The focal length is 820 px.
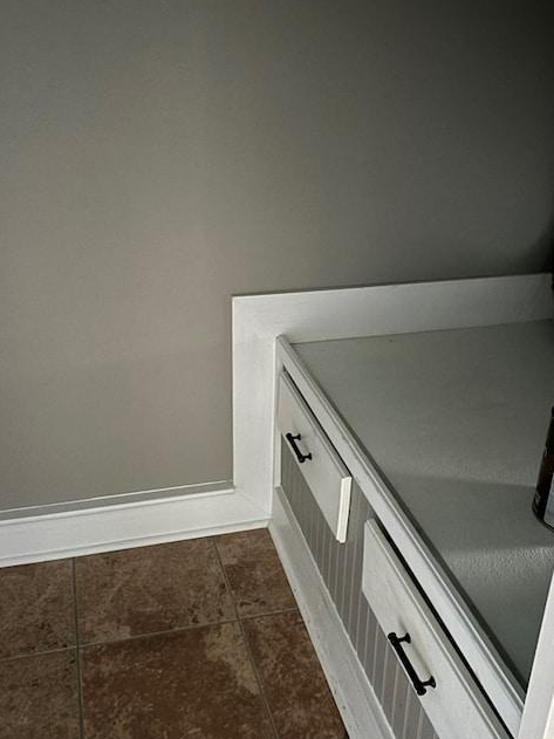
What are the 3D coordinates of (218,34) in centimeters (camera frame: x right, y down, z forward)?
(-11, -61, 151)

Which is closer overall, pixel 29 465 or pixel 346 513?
pixel 346 513

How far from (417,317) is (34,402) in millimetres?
848

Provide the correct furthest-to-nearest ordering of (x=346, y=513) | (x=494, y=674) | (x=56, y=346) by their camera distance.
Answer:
(x=56, y=346)
(x=346, y=513)
(x=494, y=674)

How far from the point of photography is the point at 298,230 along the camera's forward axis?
1.71 m

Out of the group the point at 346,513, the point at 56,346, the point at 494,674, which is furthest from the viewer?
the point at 56,346

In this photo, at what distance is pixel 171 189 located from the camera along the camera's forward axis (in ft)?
5.28

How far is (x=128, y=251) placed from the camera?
5.38 ft

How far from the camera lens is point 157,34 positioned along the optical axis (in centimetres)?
149

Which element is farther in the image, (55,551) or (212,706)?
(55,551)

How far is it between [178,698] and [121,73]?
1.16 meters

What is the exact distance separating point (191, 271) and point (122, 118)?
1.07 feet

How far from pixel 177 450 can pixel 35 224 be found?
1.97ft

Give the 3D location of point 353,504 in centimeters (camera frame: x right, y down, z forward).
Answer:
(13, 23, 140)

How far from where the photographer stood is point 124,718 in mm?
1481

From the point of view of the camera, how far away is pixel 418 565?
1.12 m

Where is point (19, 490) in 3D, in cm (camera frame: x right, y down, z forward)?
(-57, 27, 181)

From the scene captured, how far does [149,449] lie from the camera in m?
1.86

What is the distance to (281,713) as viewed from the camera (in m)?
1.50

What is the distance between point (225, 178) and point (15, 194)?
40 cm

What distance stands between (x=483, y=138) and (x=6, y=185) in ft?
3.12

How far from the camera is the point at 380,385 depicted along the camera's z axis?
1.60m

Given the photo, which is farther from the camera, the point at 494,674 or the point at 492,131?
the point at 492,131
